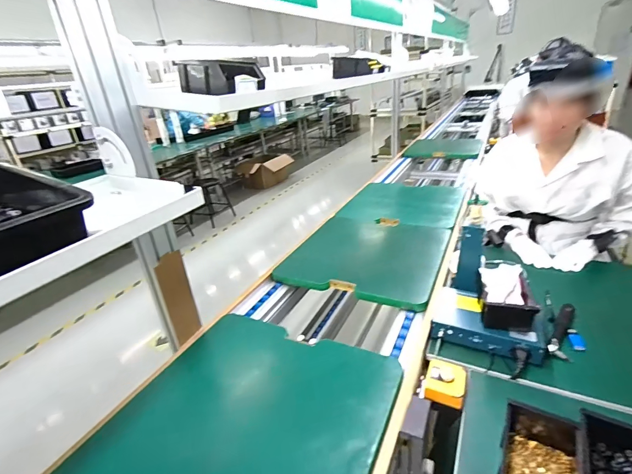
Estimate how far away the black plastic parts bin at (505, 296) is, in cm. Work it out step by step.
Endpoints: (509, 262), (509, 331)
Physical size ≈ 16.2 cm
Size in pixels = 331 - 262 = 69 px
Focal length ≈ 350 px
Distance = focal length × physical size / size in pixels = 350 × 16.2 / 69 = 82.2 cm
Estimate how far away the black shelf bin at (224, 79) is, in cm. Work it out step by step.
Endpoints: (179, 77), (265, 78)
Physical size ≈ 17.7 cm
Size in pixels = √((265 - 179)² + (78 - 77)²) = 86 px
Distance = focal length × physical size / size in pixels = 350 × 17.7 / 86 = 72.0 cm
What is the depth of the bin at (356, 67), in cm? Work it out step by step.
Endpoints: (332, 67), (386, 67)
Physical size ≈ 20.5 cm
Size in pixels = 386 - 332 = 54 px
Distance = focal length × physical size / size in pixels = 350 × 20.5 / 54 = 132.9 cm
